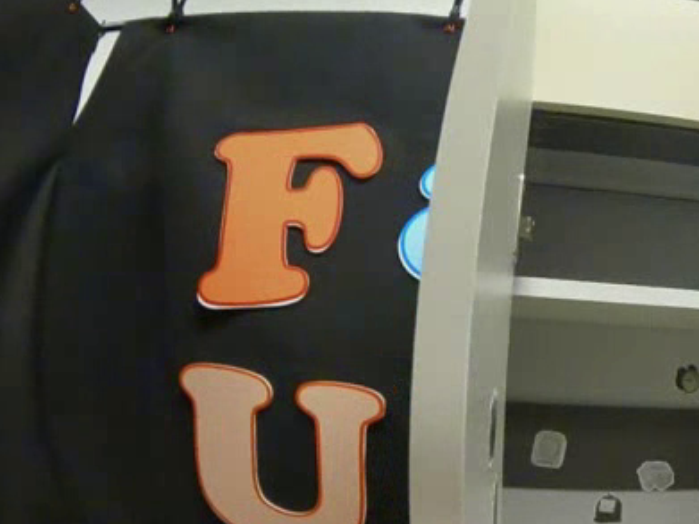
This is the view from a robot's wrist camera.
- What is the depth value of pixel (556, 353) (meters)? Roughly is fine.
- 0.62m
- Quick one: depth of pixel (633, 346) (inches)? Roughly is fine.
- 24in
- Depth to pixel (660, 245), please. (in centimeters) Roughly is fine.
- 61cm
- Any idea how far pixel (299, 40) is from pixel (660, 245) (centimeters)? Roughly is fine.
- 70cm
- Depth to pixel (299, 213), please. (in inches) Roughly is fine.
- 33in
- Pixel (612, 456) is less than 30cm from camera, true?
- Nope
